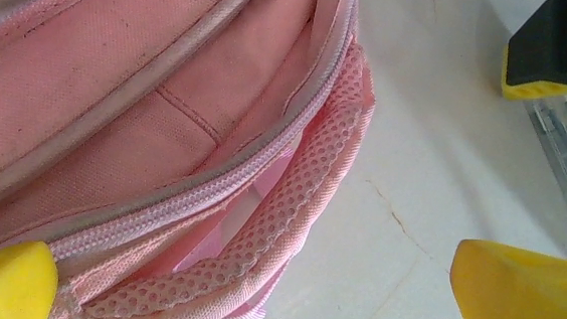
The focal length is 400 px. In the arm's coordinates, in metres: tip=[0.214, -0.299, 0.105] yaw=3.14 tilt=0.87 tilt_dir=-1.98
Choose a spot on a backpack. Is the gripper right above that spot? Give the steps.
Backpack: pixel (155, 65)
Where the gripper would land: (222, 257)
Offset right in the picture ≈ -0.023 m
Offset up in the picture ≈ 0.054 m
Picture right, in the arm's axes = (cos(yaw), sin(yaw)) = (cos(3.14), sin(3.14)) = (-1.000, 0.002)
Picture up, in the arm's axes = (-sin(yaw), cos(yaw)) = (-0.002, -1.000)
Move = offset right · picture right + offset up · picture up = -0.023 · (-1.000, 0.002) + 0.054 · (-0.002, -1.000) = (0.023, -0.054) m
Goal = tip + move = (0.214, -0.299) + (0.023, -0.054) = (0.237, -0.353) m
Length of the move = √(0.023² + (-0.054)²) = 0.059 m
Lined up (within 0.02 m)? 0.059 ≥ 0.02, so no
